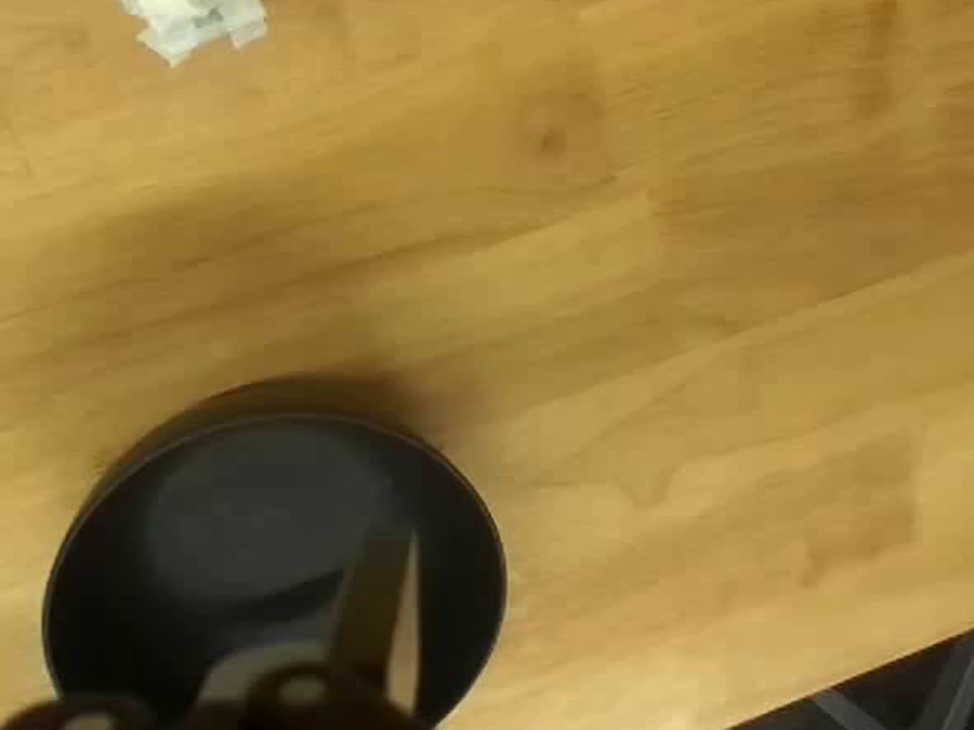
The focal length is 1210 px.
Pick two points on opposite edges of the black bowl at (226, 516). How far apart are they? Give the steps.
Actual size ~ 15.8 cm
Edge pixels: (61, 548), (501, 556)
Size in pixels = sqrt((501 - 61)**2 + (556 - 548)**2) = 440 px
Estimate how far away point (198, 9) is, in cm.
40.5
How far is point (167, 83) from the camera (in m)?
0.414
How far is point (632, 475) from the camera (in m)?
0.542
